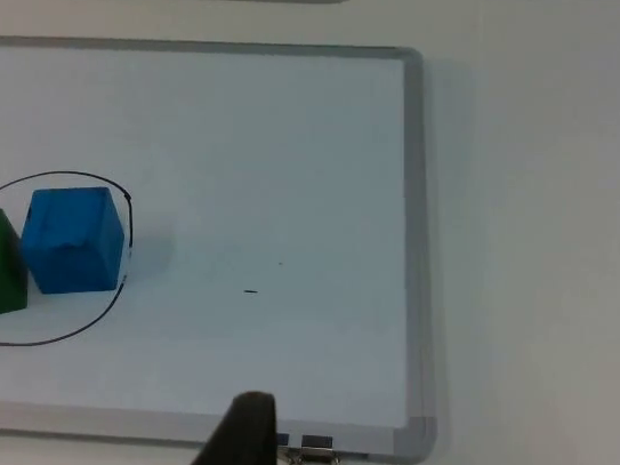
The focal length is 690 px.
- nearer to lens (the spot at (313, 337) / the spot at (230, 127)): the spot at (313, 337)
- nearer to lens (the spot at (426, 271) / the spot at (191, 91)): the spot at (426, 271)
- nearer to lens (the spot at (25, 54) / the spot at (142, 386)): the spot at (142, 386)
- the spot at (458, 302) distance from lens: 46 cm
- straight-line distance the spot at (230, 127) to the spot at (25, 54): 22 cm
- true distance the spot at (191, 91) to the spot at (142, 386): 29 cm
